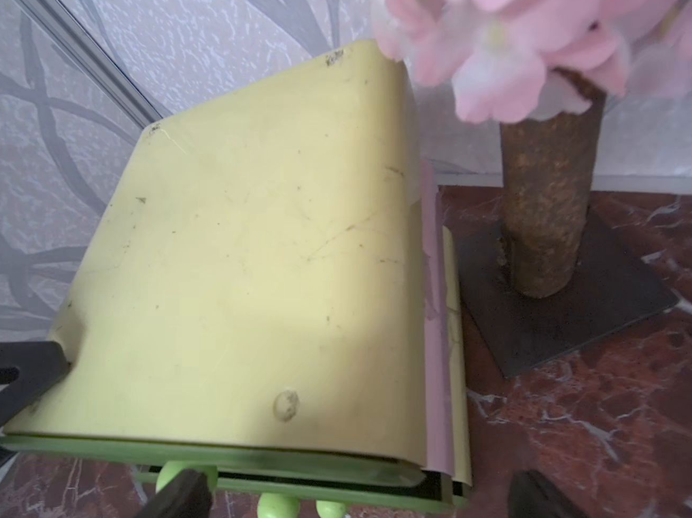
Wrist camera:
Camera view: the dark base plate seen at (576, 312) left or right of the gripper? right
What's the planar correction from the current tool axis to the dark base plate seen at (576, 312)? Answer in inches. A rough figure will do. It's 7 inches right and 3 inches down in the gripper's frame.
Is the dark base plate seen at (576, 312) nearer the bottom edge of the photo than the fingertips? No.
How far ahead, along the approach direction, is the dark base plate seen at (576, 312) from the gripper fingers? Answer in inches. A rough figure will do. 8 inches along the approach axis.
